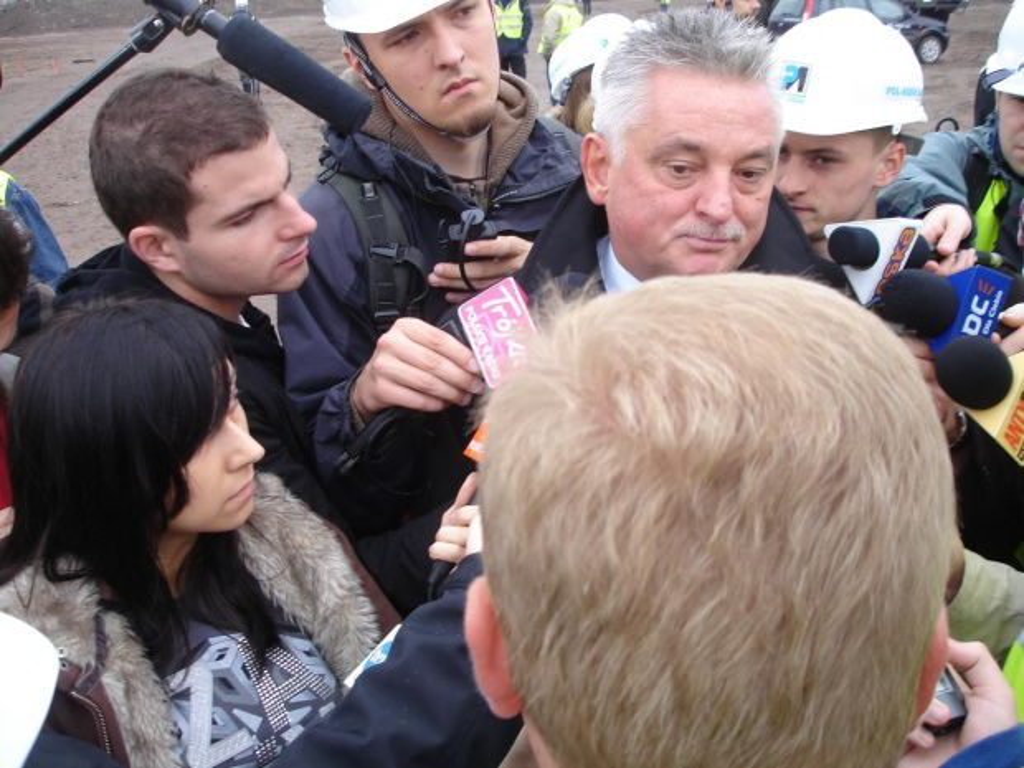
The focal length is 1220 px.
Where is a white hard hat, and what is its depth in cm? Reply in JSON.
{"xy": [848, 75], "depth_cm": 162.7}
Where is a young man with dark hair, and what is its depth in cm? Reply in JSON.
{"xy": [215, 253], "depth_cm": 152.4}
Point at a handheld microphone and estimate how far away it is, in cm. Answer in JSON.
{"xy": [943, 303], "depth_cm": 129.1}
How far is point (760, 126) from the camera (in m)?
1.434
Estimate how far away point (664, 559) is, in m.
0.847
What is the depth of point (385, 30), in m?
1.648
